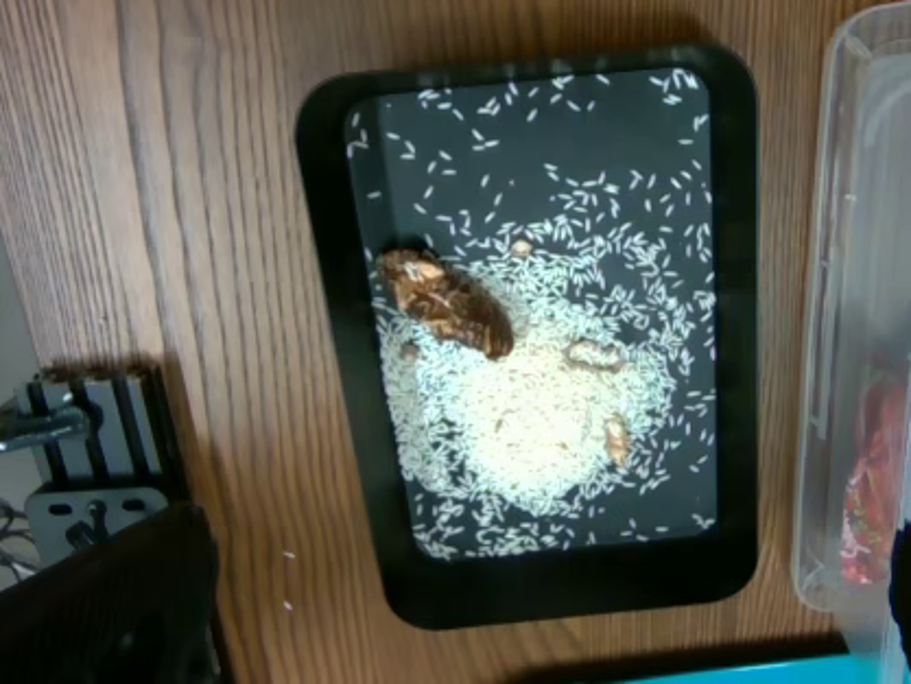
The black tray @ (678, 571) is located 330 millimetres from the end effector's fingertips.
